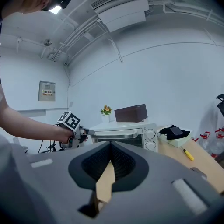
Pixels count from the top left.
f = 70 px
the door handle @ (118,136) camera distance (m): 0.316
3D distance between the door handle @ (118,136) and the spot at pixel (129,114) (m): 0.155
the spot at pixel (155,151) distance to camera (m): 0.284
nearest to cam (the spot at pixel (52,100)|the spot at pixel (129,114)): spot at pixel (129,114)
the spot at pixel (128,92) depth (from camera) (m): 1.092
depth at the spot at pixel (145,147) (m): 0.307
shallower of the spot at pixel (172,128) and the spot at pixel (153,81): spot at pixel (172,128)
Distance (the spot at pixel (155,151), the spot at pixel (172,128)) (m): 0.421
